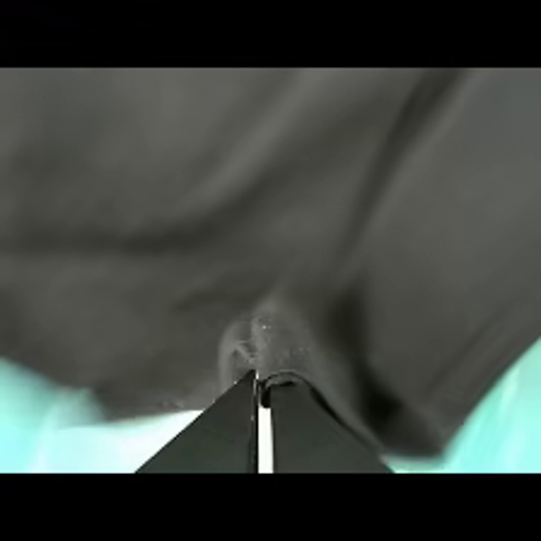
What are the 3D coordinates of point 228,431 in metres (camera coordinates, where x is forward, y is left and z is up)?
(0.122, 0.001, -0.029)

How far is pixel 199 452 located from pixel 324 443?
26 mm

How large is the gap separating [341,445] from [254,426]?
0.087ft

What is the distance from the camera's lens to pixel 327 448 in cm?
11.3

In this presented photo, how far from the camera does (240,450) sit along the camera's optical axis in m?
0.117

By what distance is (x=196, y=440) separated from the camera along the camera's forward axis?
11.7 cm

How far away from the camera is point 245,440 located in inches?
4.81

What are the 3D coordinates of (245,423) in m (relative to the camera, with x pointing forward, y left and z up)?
(0.128, -0.002, -0.028)

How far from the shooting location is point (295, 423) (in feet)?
0.414

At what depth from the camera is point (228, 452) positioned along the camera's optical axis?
0.112 meters

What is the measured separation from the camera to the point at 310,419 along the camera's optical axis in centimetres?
12.8

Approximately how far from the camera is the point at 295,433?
0.122 meters

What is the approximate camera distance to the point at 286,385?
0.500ft

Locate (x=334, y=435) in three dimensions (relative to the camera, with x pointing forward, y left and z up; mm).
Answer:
(120, -22, -29)
